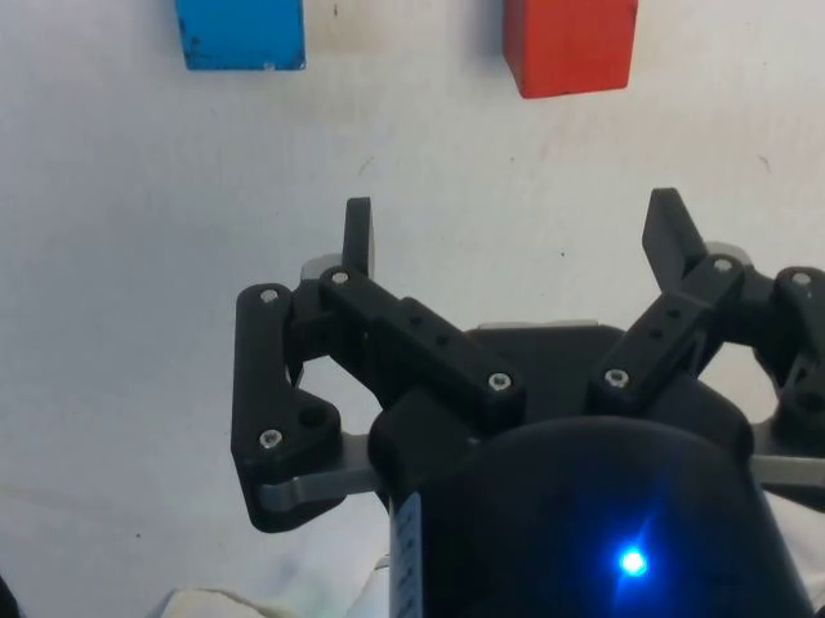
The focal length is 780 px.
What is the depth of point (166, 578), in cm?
69.0
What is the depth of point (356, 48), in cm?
38.4
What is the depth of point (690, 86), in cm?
41.6
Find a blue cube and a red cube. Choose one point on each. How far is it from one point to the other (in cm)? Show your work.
Blue cube: at (248, 35), depth: about 32.3 cm
Red cube: at (565, 45), depth: about 33.7 cm
Difference in the image plane: about 13.2 cm
Depth difference = 33.7 - 32.3 = 1.4 cm
Distance = sqrt(difference in the image plane^2 + depth difference^2) = sqrt(13.2^2 + 1.4^2) = 13.3 cm
